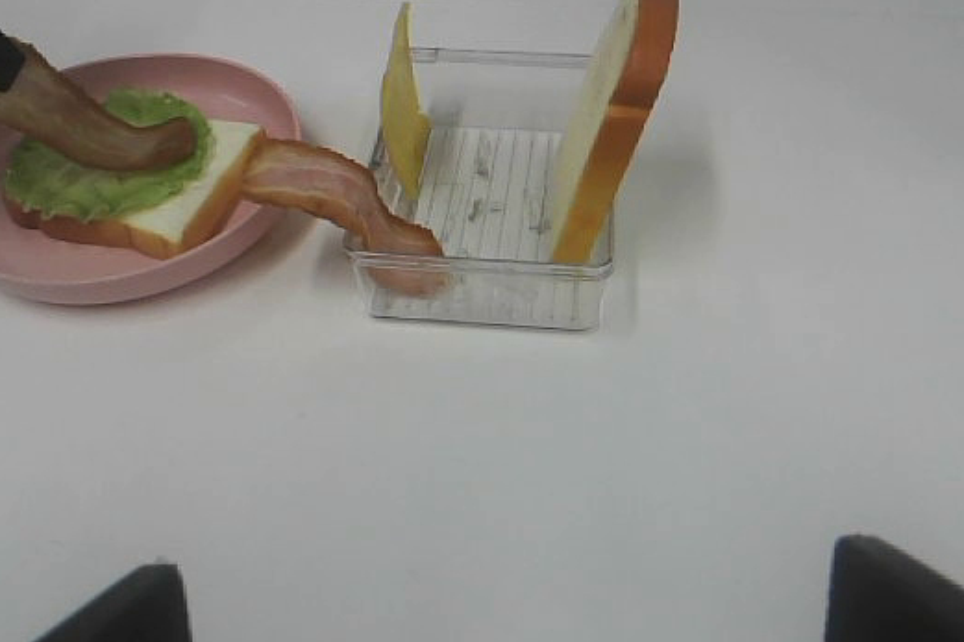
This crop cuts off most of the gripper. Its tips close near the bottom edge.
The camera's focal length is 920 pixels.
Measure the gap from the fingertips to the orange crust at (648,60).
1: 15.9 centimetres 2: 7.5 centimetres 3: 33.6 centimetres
3
